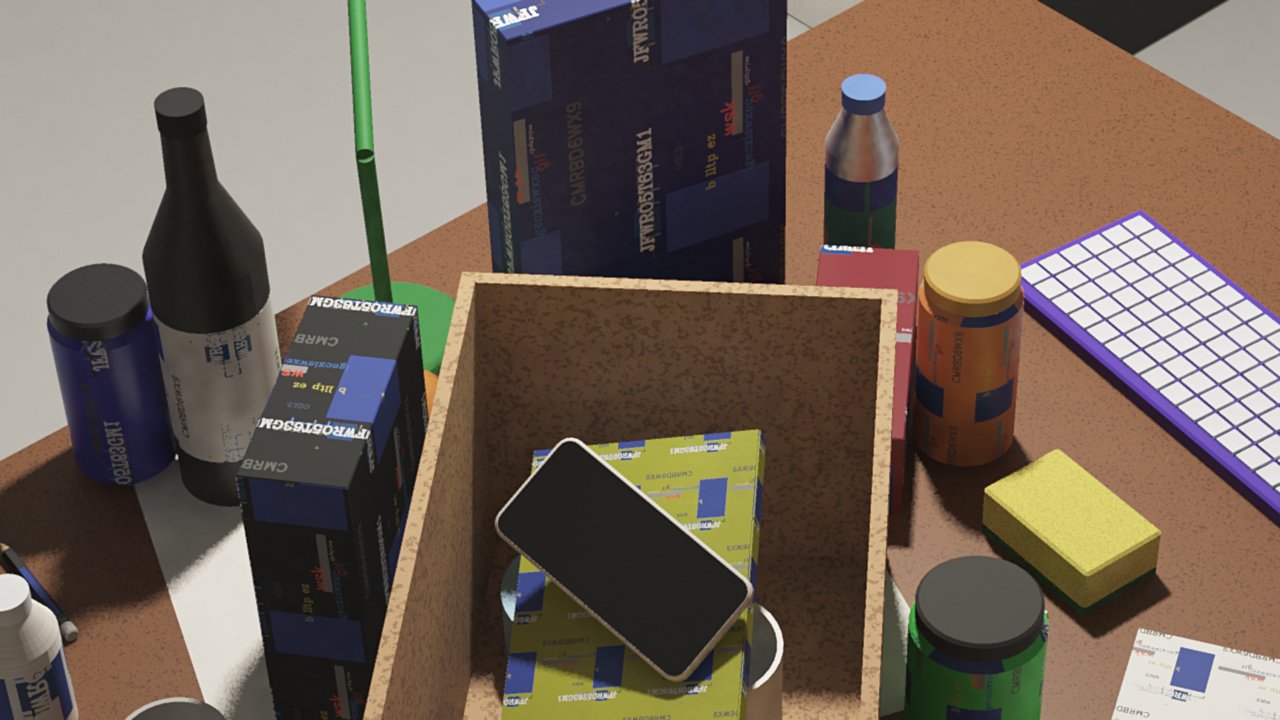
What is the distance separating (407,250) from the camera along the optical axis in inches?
83.46

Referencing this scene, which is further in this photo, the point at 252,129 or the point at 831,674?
the point at 252,129

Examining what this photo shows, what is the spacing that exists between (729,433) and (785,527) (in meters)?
0.162

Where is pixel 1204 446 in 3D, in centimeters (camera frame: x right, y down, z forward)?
(37.1, 5.7, 192.3)

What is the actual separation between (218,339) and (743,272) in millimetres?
409

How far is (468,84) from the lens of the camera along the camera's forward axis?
3425 mm

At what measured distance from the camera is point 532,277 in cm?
174.7

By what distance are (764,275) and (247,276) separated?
1.371ft

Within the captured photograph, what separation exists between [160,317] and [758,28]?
434mm

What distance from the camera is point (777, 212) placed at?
2036 mm

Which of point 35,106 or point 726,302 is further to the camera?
point 35,106

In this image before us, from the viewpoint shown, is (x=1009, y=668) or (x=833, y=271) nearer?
(x=1009, y=668)

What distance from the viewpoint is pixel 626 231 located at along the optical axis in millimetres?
1981

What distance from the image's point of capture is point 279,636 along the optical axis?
172.1 cm

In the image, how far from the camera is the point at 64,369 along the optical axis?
187.8 cm

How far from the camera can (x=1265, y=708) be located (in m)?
1.739

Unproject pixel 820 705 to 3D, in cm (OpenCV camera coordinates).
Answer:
(10.9, 20.9, 177.5)
